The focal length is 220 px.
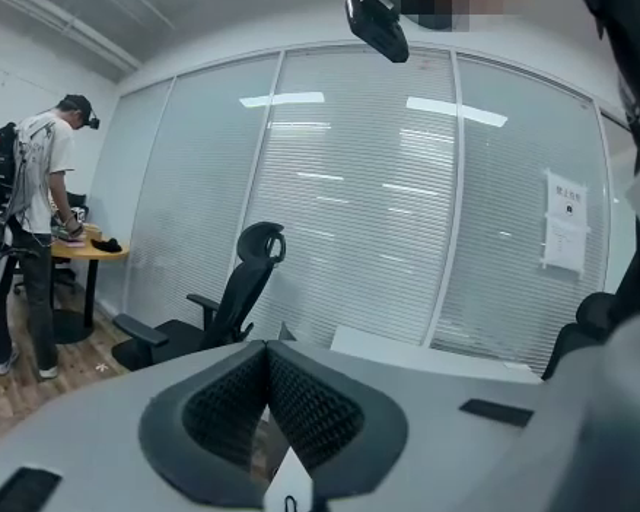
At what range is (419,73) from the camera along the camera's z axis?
3.284 ft

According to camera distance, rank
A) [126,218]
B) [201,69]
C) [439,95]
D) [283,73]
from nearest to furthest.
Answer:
[439,95] < [283,73] < [201,69] < [126,218]

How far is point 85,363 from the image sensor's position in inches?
34.38

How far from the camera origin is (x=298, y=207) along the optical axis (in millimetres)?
1152

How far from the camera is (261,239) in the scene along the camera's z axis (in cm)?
83.9

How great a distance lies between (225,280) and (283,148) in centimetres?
86.3

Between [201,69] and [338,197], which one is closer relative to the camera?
[338,197]

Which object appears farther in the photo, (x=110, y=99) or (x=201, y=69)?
(x=110, y=99)

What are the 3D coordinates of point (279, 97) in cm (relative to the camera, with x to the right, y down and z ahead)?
(-21.3, -98.5, 114.6)

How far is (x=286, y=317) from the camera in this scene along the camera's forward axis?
118.4 cm

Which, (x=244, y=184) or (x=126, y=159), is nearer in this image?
(x=244, y=184)

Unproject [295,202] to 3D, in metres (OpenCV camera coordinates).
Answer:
(-0.128, -0.289, 1.154)

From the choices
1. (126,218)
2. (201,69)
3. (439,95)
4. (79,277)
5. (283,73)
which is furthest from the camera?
(79,277)

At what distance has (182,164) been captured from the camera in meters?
1.29

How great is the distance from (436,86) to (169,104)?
1982 mm

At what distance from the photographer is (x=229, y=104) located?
1.21m

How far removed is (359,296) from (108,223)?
7.495 ft

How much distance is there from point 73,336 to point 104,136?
7.302 ft

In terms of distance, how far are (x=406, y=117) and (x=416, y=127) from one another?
78mm

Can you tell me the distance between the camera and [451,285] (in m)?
1.03

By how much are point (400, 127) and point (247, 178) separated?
896 millimetres

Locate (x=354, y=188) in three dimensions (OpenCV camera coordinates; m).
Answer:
(0.184, -0.335, 1.097)

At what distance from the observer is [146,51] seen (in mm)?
1388
